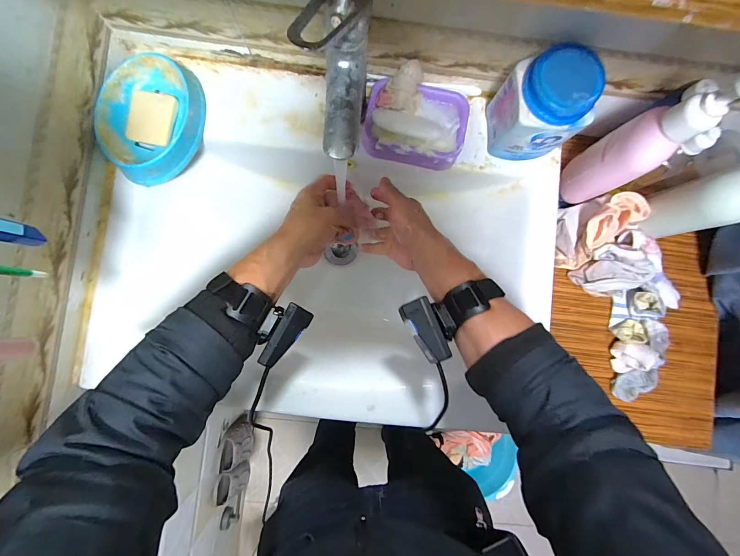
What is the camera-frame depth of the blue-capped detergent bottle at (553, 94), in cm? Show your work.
Edges: (487, 140), (605, 71)
Actual size across the view ≈ 16.0 cm
Size in pixels = √((605 - 487)² + (140 - 71)²) = 137 px
Focal length ≈ 330 px
Distance from the camera = focal length · actual size / size in pixels = 330 · 16.0 / 137 = 38.5 cm
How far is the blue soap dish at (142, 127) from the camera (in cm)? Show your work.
Edges: (149, 51), (149, 187)
Actual size across the view ≈ 16.7 cm
Size in pixels = 187 - 51 = 136 px
Distance from the camera = focal length · actual size / size in pixels = 330 · 16.7 / 136 = 40.5 cm
